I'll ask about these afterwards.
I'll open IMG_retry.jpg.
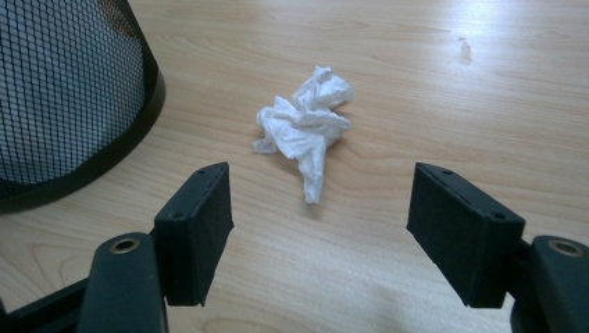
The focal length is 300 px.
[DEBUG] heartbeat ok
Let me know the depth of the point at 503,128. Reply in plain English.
Roughly 18.9 cm.

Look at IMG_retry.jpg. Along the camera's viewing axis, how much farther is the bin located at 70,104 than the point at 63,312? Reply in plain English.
The bin located at 70,104 sits 13.4 cm further back.

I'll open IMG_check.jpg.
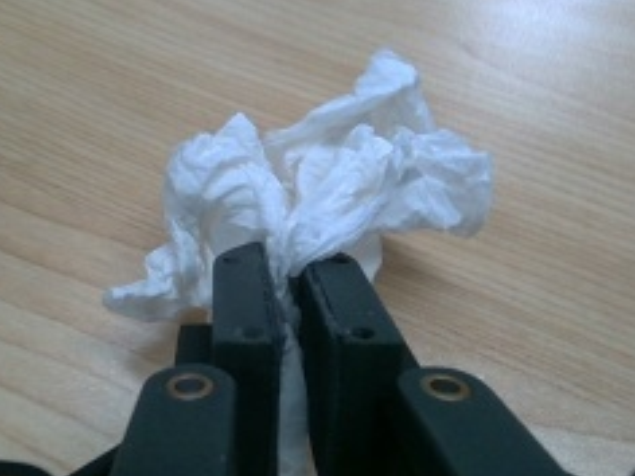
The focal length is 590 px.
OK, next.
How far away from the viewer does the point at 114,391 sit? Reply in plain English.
Depth: 10.9 cm.

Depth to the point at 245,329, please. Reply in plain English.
Its depth is about 7.7 cm.

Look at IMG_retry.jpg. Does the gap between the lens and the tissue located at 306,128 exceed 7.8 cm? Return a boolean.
True

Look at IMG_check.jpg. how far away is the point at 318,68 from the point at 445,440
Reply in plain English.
12.5 cm or so.

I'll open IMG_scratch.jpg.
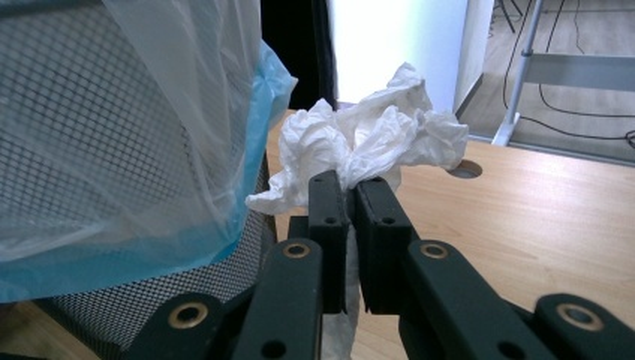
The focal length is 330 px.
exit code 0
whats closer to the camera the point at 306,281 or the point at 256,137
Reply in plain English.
It looks like the point at 306,281 is nearer.

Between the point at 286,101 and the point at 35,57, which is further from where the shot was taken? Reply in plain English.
The more distant is the point at 286,101.

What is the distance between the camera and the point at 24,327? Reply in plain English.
31.8 cm, roughly.

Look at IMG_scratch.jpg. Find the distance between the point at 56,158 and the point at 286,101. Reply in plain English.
Straight line: 12.3 cm.

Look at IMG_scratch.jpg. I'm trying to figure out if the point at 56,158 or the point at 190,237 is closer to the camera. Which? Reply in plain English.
The point at 56,158 is nearer the lens.

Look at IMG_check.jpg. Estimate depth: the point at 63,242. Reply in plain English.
Its depth is about 12.6 cm.

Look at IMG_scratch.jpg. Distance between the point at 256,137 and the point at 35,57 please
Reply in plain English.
Roughly 10.0 cm.

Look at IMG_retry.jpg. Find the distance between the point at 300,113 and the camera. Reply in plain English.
21.4 cm or so.

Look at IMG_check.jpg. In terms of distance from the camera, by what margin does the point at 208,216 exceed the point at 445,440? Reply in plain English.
4.0 cm behind.

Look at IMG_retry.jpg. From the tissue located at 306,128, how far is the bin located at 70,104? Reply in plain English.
Approximately 15.4 cm.

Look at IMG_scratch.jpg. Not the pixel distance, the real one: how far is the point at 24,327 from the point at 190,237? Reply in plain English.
roughly 27.6 cm

